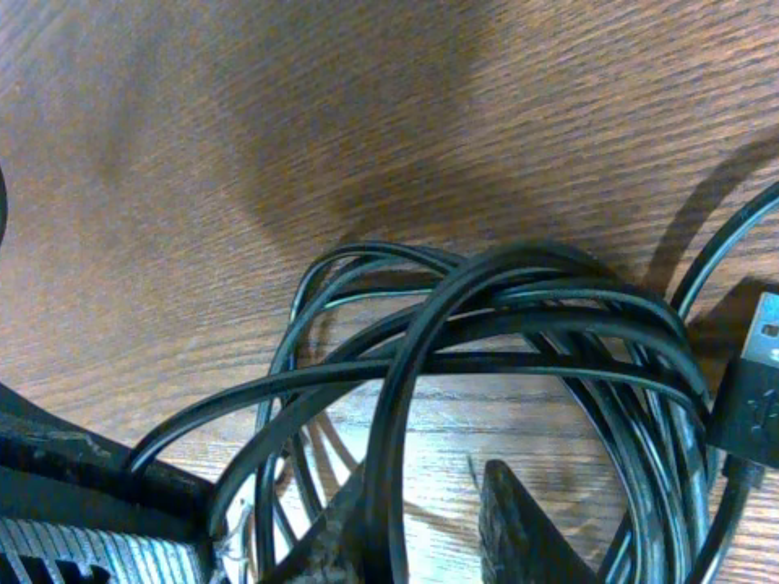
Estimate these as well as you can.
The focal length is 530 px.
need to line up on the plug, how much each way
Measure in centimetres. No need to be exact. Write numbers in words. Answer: six centimetres right and two centimetres up
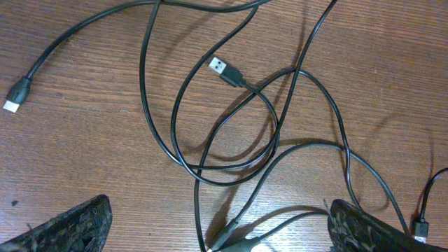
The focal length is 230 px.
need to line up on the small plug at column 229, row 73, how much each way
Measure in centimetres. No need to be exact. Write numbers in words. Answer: one centimetre right and three centimetres up
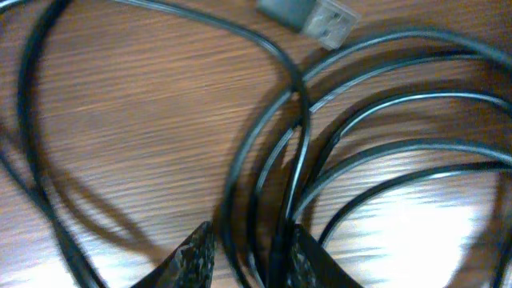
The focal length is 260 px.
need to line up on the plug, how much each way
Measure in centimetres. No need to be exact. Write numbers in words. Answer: two centimetres right and seven centimetres up
